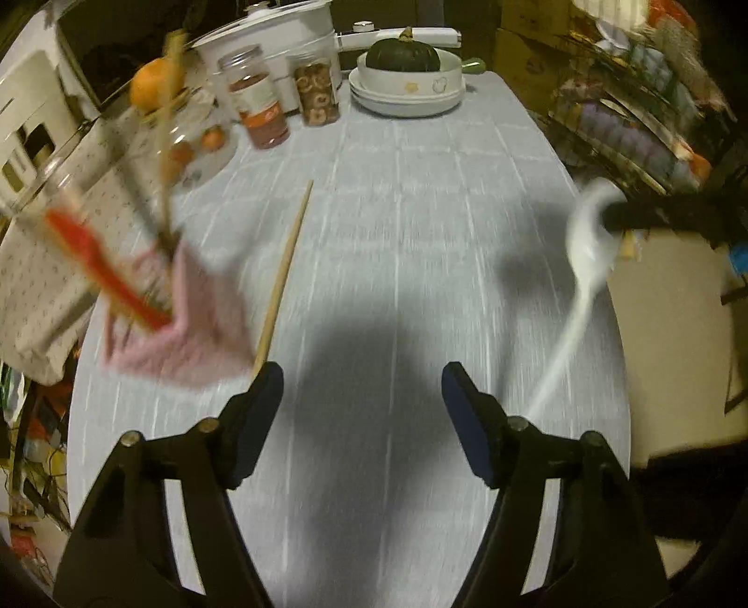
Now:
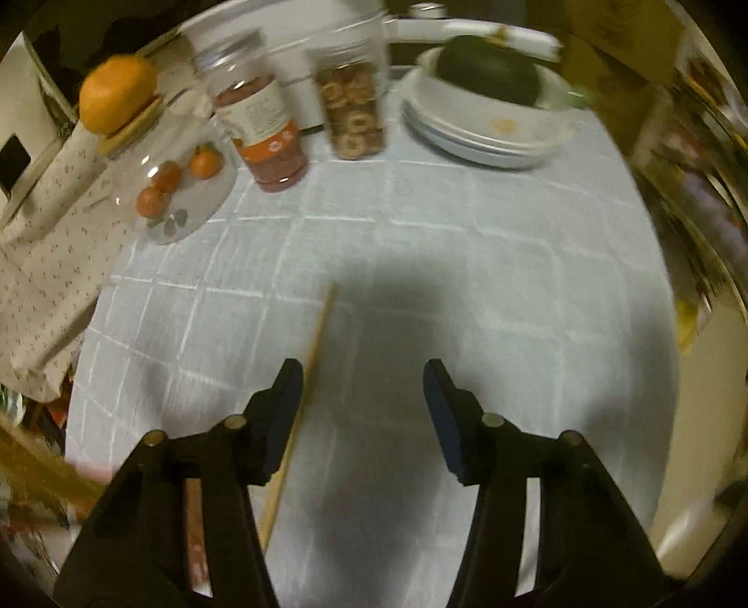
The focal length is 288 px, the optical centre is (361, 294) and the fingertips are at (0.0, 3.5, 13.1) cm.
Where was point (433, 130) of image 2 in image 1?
[367, 99]
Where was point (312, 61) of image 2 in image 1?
[290, 64]
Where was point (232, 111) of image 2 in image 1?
[243, 93]
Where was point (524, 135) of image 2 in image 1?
[425, 90]
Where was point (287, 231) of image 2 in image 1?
[278, 165]
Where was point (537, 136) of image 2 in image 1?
[435, 89]
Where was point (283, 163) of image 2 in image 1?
[272, 129]
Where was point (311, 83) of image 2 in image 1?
[290, 79]
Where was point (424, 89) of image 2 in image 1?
[361, 75]
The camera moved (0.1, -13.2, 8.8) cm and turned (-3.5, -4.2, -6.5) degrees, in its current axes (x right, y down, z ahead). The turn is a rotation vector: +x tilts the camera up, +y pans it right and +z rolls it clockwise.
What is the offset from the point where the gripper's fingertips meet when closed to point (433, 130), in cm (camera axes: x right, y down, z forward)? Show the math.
In image 1: (367, 99)
Lens distortion: too large to triangulate
Estimated depth ≈ 21.3 cm
Right of the camera ≈ 6.2 cm
Down from the camera ≈ -14.1 cm
From the fingertips = (right, down, depth) − fingertips = (6.2, -14.1, 21.3) − (0.0, 3.5, 13.1) = (6.2, -17.6, 8.2) cm
Would closing now pinch that exact spot? no
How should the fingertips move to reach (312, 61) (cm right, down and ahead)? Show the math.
In image 1: (290, 64)
Lens distortion: too large to triangulate
Estimated depth ≈ 16.5 cm
Right of the camera ≈ -3.7 cm
Down from the camera ≈ -17.8 cm
From the fingertips = (right, down, depth) − fingertips = (-3.7, -17.8, 16.5) − (0.0, 3.5, 13.1) = (-3.7, -21.3, 3.4) cm
Would closing now pinch that exact spot? no
